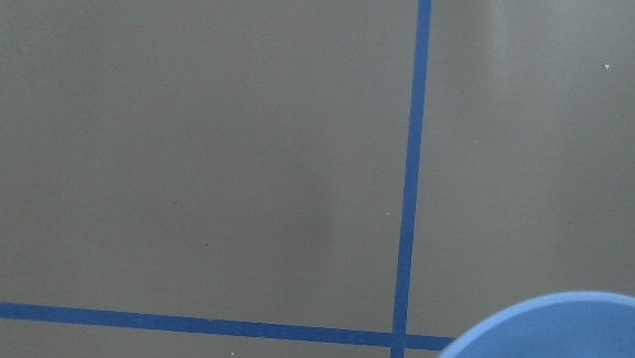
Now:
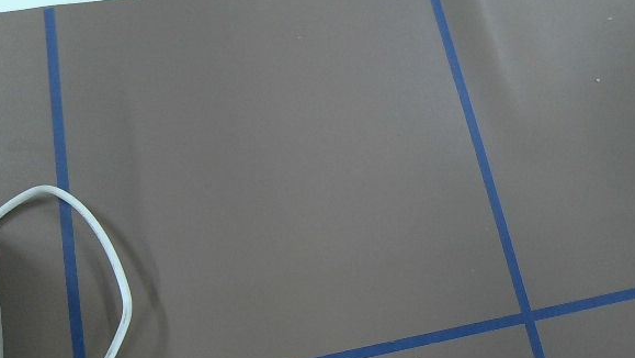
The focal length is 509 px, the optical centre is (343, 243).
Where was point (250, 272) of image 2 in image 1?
[48, 172]
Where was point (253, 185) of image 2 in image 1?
[92, 55]
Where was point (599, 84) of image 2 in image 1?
[606, 72]
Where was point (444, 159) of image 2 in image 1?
[366, 105]
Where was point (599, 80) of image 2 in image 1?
[607, 68]
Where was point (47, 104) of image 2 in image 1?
out of view
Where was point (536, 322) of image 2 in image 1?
[406, 350]
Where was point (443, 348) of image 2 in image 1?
[274, 347]
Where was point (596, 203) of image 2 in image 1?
[540, 224]
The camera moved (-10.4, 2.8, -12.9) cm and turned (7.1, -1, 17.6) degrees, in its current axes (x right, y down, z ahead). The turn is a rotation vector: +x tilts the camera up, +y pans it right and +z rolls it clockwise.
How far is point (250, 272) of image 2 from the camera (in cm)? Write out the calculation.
Match in image 1: (48, 172)
Lens distortion: small
Without the rotation = (48, 172) rotated by (-7.1, 1, -17.6) degrees = (61, 325)
Parallax in x = 61 - 250 = -189 px
Pixels from centre = 61 - 343 = -282 px
Depth = (focal length × move right - pixels from centre × move ahead) / parallax = (509 × (-10.4) - (-282) × (-12.9)) / (-189) = (-5293.6 - 3637.8) / (-189) = -8931.4 / (-189) = 47.3 cm
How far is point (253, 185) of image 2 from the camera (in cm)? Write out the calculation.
Match in image 1: (92, 55)
Lens distortion: small
Without the rotation = (92, 55) rotated by (-7.1, 1, -17.6) degrees = (76, 203)
Parallax in x = 76 - 253 = -177 px
Pixels from centre = 76 - 343 = -267 px
Depth = (focal length × move right - pixels from centre × move ahead) / parallax = (509 × (-10.4) - (-267) × (-12.9)) / (-177) = (-5293.6 - 3444.3) / (-177) = -8737.9 / (-177) = 49.4 cm
